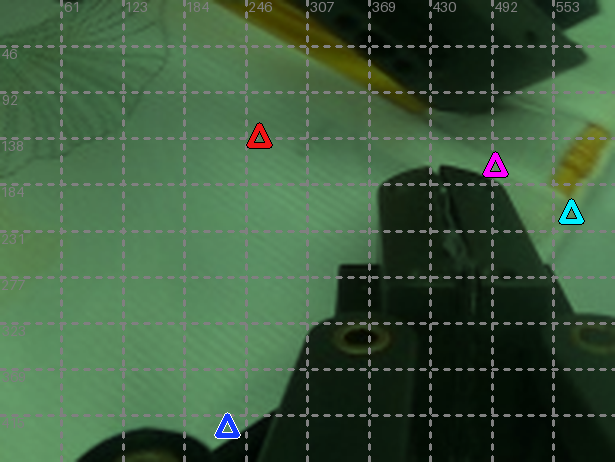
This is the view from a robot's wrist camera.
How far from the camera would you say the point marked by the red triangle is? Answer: 5.2 inches from the camera.
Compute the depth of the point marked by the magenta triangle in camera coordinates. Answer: That's 4.7 inches.
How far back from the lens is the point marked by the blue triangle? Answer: That's 4.4 inches.
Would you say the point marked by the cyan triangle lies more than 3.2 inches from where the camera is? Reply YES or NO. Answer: YES
